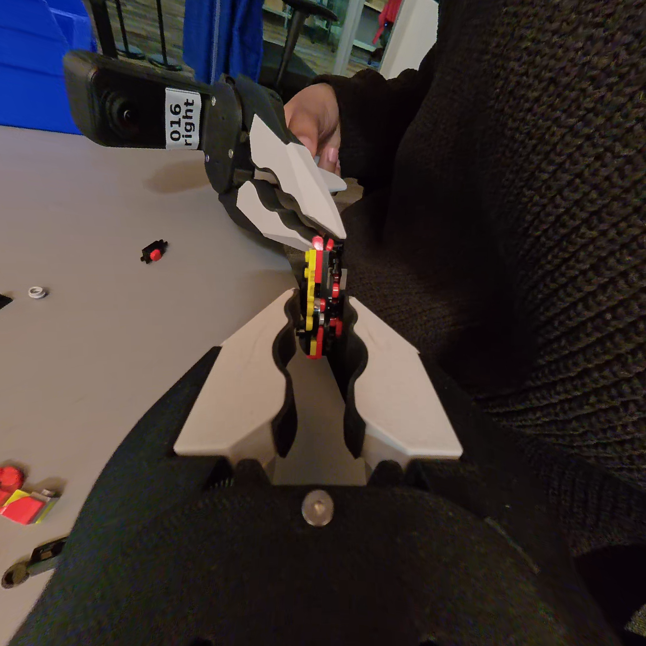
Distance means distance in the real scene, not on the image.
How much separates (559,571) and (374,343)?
0.07m

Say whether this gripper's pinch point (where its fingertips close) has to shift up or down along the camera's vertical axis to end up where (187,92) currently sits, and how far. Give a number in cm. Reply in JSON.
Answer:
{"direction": "up", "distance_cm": 14.9}

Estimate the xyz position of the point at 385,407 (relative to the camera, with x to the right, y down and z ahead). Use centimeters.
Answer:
(1.7, 2.3, 7.4)

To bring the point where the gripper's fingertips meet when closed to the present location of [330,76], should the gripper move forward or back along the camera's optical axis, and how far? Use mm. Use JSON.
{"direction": "forward", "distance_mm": 89}

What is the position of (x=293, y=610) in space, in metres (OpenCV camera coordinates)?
(-0.004, 0.041, 0.039)

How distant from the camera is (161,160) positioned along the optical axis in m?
0.30

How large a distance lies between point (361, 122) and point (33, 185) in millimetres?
292

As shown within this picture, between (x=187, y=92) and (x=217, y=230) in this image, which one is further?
(x=217, y=230)

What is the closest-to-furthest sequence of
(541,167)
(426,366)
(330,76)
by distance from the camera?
(426,366)
(541,167)
(330,76)

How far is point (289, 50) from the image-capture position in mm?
1163

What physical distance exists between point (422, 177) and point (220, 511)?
0.23 m

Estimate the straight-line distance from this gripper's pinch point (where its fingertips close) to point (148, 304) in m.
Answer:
0.13

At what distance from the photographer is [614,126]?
112 millimetres

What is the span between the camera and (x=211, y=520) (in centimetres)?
4.8

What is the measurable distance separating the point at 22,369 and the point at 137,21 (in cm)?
403.8

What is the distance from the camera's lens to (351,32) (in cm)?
294.5

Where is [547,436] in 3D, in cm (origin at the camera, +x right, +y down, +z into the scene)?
(11.8, 5.9, 14.2)

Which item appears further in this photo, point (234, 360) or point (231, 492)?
point (234, 360)

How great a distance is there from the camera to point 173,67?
223.8cm

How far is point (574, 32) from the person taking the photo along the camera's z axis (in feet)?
0.39

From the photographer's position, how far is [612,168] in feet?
0.37

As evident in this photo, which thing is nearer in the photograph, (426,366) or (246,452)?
(246,452)

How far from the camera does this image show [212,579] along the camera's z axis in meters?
0.04

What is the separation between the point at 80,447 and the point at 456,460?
6.83 inches

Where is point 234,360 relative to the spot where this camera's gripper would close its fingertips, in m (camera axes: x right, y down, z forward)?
(-0.029, 0.027, -0.063)

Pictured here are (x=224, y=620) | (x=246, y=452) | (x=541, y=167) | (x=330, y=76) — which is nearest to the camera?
(x=224, y=620)

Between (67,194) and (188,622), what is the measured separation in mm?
316
